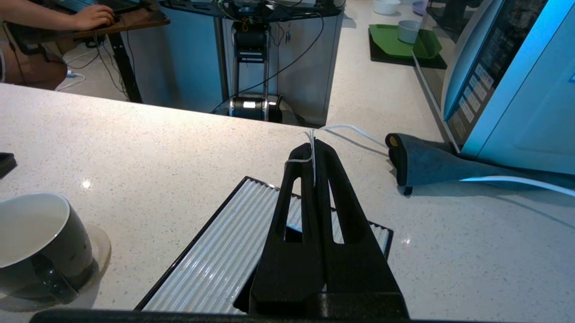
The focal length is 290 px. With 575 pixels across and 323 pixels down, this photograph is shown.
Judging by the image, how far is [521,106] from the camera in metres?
0.415

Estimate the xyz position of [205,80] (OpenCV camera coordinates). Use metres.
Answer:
(-0.502, -0.493, 1.757)

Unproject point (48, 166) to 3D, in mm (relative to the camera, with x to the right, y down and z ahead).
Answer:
(-388, 7, 465)

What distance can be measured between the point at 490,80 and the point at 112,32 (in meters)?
1.249

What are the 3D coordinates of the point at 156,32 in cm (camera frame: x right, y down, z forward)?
(-74.6, -72.7, 162.7)

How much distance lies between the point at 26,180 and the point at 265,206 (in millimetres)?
444

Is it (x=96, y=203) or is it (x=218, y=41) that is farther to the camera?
(x=218, y=41)

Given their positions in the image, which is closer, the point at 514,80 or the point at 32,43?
the point at 514,80

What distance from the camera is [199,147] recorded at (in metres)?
0.513

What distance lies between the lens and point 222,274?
0.607 ft

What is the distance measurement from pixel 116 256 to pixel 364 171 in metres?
0.371

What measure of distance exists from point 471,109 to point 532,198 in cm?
16.6

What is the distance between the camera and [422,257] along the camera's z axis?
366 millimetres

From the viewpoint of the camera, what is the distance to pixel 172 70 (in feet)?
5.770

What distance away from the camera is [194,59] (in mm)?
1684

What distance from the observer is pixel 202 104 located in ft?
6.134

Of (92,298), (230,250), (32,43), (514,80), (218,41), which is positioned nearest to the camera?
(230,250)

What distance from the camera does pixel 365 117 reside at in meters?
0.608

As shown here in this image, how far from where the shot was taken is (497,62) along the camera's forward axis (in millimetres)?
421

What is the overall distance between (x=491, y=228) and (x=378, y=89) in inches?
16.30

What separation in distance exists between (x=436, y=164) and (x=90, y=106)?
2.180 feet

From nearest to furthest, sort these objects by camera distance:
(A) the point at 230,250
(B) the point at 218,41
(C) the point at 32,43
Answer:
(A) the point at 230,250, (C) the point at 32,43, (B) the point at 218,41

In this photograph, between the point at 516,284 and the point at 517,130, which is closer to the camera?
the point at 516,284
